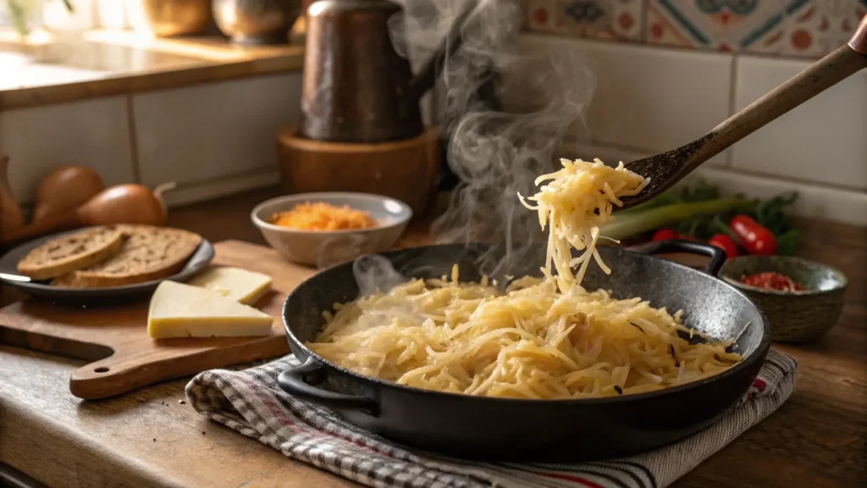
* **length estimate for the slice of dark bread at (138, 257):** 12.1 centimetres
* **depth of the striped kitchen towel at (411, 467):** 86.8 centimetres
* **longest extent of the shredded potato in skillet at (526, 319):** 26.2 centimetres
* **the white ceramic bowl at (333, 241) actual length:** 12.0 centimetres
